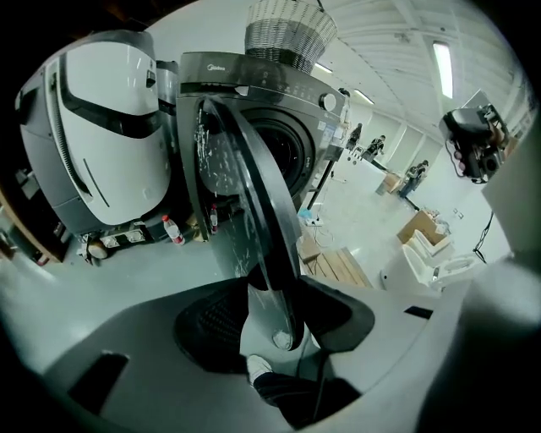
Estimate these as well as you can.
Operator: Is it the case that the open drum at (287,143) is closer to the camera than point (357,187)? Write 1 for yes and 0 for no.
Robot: 1
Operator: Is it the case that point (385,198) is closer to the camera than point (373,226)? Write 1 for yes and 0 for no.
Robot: 0
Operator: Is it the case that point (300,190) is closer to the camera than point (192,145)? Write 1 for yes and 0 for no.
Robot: 0
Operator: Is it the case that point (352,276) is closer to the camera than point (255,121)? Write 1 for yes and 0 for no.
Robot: 0
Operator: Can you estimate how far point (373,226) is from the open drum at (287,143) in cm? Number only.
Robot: 211.9
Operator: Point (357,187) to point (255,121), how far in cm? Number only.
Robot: 322.0
